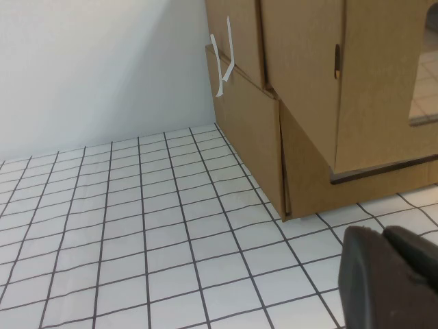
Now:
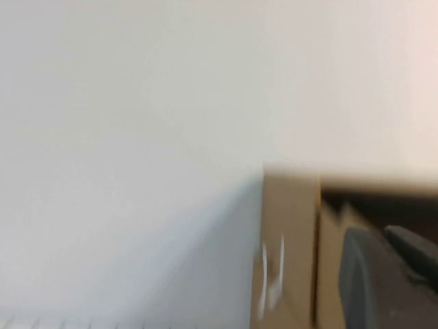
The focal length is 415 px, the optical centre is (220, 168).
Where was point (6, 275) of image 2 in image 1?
out of view
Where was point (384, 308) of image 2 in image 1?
on the gripper
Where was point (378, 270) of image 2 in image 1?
on the gripper
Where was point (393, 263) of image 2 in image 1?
on the gripper
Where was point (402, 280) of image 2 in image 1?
on the gripper
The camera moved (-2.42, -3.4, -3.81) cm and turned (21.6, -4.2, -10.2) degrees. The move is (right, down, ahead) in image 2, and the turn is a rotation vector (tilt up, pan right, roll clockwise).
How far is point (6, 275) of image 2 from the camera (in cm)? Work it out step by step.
In image 1: out of view, so can't triangulate
Estimated depth ≈ 52.6 cm
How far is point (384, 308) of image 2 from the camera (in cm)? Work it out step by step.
In image 1: it moves with the camera, so can't triangulate
Estimated depth ≈ 7.8 cm
